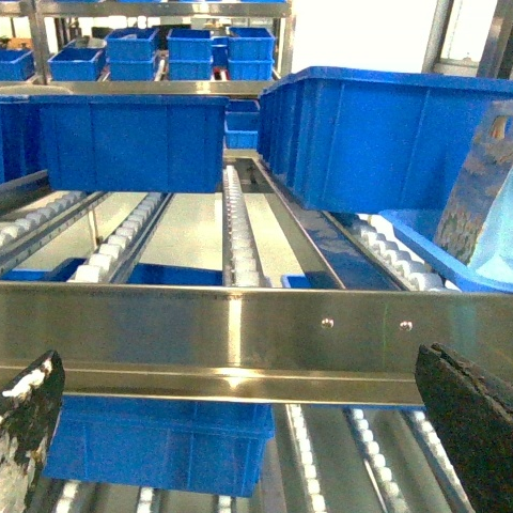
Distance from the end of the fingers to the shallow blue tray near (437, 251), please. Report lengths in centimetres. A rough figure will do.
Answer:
Looks like 35 cm.
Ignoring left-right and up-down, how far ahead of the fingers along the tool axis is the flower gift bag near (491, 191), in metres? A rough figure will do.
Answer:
Looks like 0.27 m.
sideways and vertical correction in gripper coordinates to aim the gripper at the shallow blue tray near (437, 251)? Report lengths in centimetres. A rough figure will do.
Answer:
It's 20 cm right and 11 cm down.
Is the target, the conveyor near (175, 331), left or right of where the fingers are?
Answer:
I'm going with left.
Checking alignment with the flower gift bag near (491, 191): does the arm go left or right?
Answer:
Confirmed: right.
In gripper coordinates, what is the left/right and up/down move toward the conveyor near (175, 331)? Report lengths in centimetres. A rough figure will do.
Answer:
Aligning the claw with the conveyor near (175, 331) in the gripper frame takes 3 cm left and 14 cm down.
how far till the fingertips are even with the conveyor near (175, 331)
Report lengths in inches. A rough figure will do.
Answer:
Close to 7 in.
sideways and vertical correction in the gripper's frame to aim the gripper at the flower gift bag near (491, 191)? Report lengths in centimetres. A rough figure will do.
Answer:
The gripper should go 23 cm right and 6 cm down.
